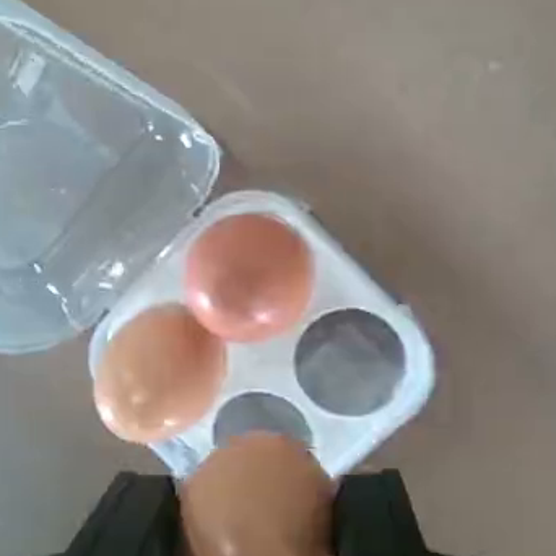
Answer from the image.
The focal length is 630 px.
Side to side, the width of the orange-brown oval egg at (x=249, y=264) is about 4.2 cm.
The nearer to the camera, of the orange-brown oval egg at (x=249, y=264) and the small square whitish plastic tray at (x=338, y=381), is the orange-brown oval egg.
